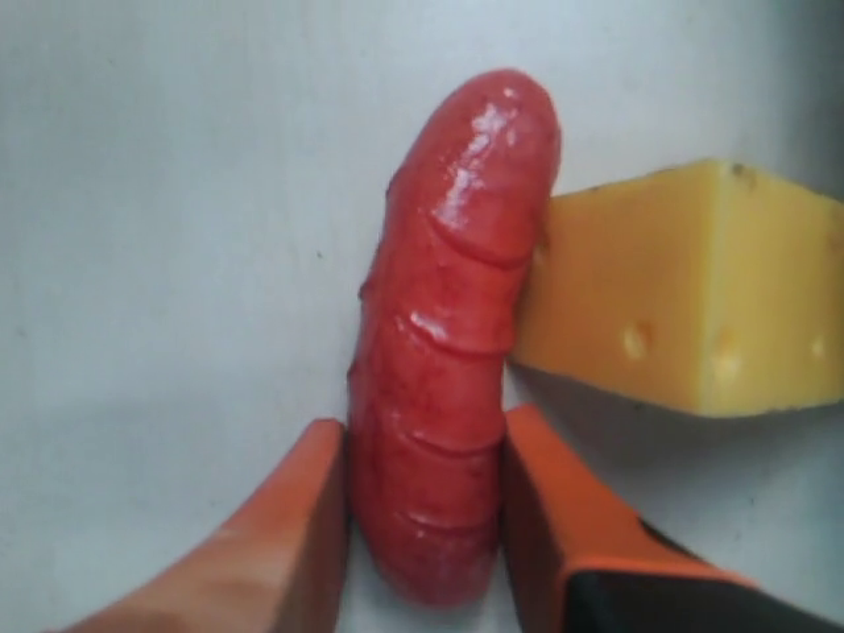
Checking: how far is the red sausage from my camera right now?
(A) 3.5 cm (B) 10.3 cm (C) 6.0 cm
(B) 10.3 cm
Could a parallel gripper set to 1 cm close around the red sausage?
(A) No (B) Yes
(A) No
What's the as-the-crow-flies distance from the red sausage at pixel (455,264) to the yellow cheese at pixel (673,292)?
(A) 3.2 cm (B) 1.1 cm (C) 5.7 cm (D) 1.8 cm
(A) 3.2 cm
